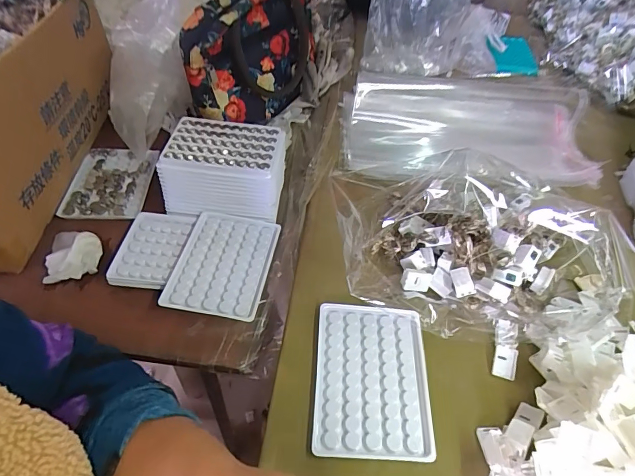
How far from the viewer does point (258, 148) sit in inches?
18.37

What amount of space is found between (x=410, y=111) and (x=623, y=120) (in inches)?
15.61

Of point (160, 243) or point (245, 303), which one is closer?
point (245, 303)

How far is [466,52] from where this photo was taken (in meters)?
0.717

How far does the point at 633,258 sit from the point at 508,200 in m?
0.169

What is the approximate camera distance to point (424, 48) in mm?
705

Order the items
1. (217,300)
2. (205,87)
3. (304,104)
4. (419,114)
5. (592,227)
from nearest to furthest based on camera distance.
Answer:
(592,227), (217,300), (205,87), (419,114), (304,104)

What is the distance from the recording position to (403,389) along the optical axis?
1.108ft

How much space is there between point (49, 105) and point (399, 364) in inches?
18.18

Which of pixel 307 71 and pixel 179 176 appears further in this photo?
pixel 307 71

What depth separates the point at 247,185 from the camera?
1.484 feet

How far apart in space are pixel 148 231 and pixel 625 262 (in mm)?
468

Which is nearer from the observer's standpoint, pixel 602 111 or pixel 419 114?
pixel 419 114

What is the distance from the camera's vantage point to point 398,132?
1.858 ft

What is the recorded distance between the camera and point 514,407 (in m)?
0.338

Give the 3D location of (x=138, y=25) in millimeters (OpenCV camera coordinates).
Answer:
(-213, -254, 496)

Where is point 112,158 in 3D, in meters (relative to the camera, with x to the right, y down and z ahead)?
(-0.277, -0.107, 0.564)

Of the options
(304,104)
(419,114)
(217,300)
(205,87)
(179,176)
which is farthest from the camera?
(304,104)

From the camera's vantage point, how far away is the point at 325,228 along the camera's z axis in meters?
0.442

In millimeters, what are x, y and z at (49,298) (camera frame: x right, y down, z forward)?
(-271, 61, 424)

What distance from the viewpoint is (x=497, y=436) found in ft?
0.976

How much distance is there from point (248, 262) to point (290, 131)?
24.1 centimetres

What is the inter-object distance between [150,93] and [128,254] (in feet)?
0.696
